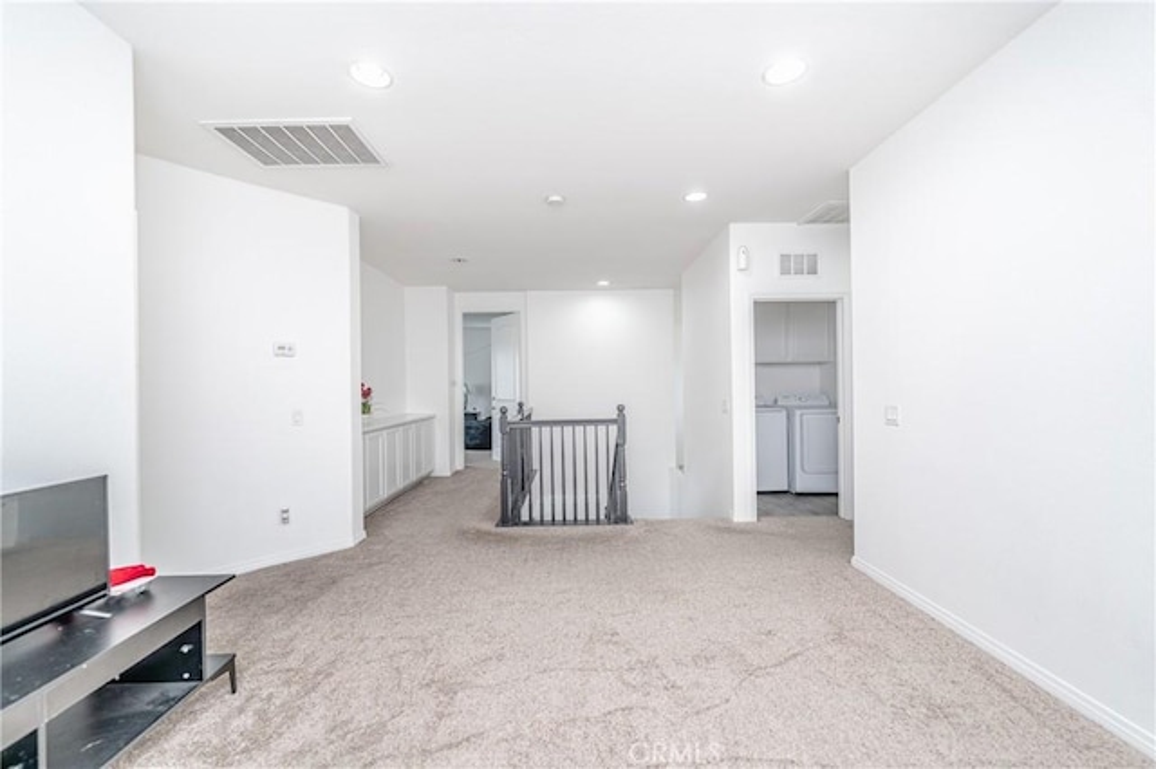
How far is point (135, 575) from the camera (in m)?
1.751
